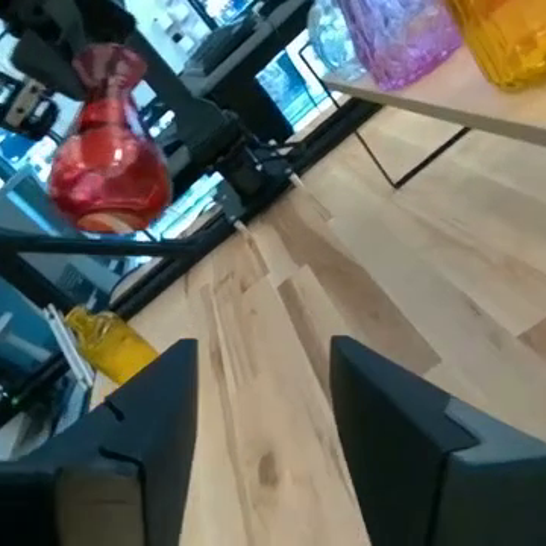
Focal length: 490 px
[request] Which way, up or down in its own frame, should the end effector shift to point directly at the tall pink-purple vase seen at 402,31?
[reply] Up.
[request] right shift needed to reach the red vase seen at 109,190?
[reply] No.
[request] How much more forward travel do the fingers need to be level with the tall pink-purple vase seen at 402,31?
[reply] ~24.5 centimetres.
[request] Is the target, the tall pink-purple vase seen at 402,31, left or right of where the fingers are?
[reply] Right.
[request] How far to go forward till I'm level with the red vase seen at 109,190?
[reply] ~16.4 centimetres.
